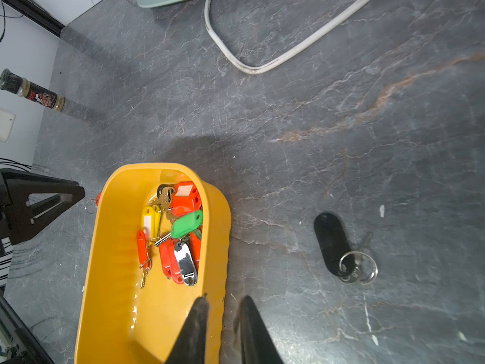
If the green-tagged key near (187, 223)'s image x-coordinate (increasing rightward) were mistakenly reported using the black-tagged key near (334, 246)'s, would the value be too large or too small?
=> Too large.
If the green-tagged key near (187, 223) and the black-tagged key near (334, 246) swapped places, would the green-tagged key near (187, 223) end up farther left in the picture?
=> No.
